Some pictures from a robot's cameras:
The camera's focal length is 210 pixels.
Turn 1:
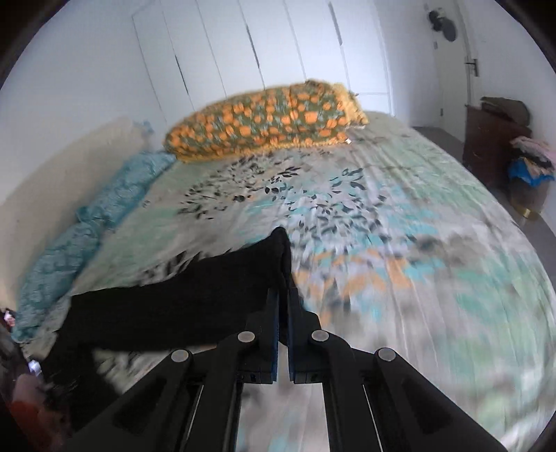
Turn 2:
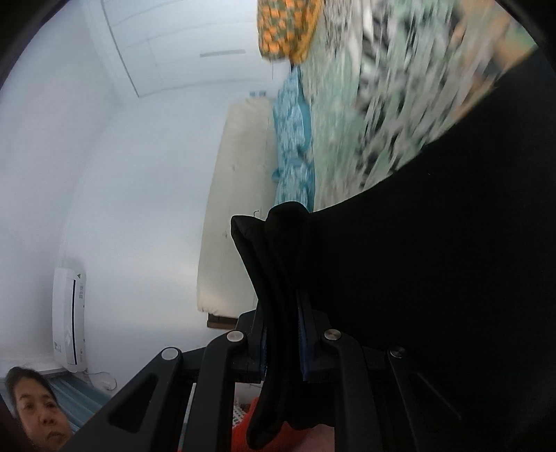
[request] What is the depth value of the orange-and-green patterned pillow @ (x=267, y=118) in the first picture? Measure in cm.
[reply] 78.4
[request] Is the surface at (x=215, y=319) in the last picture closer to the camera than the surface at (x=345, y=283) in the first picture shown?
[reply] no
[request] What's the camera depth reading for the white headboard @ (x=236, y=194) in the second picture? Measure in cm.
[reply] 119.9
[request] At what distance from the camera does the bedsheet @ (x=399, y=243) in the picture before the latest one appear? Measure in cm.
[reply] 36.5
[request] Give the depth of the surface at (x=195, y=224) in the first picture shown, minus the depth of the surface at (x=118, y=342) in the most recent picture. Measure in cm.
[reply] -41.8
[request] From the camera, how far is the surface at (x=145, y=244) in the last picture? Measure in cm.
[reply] 123.3
